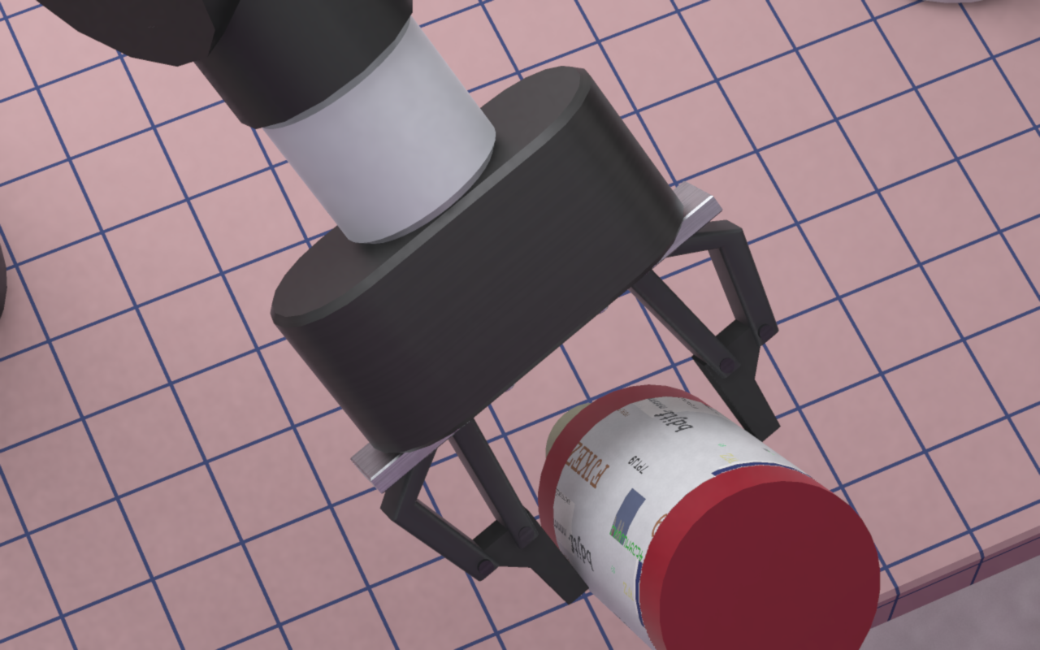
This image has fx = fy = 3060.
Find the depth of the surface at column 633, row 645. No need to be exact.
Maybe 1.05 metres.
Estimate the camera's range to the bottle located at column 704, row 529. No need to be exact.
I'd estimate 0.82 metres.
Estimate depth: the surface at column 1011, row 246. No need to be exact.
1.12 metres from the camera.
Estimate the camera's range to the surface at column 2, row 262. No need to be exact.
About 1.09 metres from the camera.
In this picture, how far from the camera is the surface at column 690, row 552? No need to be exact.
I'd estimate 0.82 metres.
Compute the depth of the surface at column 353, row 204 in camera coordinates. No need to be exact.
It's 0.83 metres away.
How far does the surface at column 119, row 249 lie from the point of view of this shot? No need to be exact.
1.11 metres from the camera.
